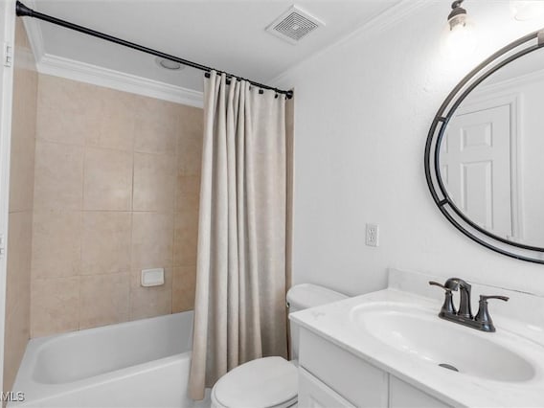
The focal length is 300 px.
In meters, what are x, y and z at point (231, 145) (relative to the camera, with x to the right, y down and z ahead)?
(-0.24, -0.35, 1.76)

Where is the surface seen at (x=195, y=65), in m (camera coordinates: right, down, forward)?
(-0.44, -0.80, 1.69)

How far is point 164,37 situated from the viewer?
1.67 meters

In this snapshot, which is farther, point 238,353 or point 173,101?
point 173,101

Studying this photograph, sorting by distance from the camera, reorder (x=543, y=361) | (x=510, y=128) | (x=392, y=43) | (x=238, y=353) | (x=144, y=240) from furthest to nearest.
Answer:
(x=144, y=240)
(x=238, y=353)
(x=392, y=43)
(x=510, y=128)
(x=543, y=361)

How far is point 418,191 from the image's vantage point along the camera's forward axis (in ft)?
4.41

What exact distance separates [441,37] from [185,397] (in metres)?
2.15

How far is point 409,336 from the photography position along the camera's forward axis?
1.08m

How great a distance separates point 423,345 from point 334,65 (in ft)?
4.93

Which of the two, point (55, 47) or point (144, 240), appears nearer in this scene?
point (55, 47)

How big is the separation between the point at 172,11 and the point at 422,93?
4.09 feet

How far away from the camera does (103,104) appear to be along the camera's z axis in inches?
82.7

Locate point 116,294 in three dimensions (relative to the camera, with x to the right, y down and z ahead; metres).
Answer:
(-1.14, 0.67, 2.15)

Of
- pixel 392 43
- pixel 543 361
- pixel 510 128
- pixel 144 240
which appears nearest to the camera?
pixel 543 361

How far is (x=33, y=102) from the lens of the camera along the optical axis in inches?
67.0

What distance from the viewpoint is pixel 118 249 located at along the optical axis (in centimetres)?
215

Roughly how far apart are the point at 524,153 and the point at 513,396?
795 mm

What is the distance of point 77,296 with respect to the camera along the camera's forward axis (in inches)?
79.0

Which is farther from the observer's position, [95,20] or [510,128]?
[95,20]

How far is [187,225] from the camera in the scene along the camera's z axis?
8.00 ft

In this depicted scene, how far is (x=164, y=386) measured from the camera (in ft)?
5.27

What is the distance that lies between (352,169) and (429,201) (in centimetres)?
44

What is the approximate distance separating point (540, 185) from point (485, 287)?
396 millimetres
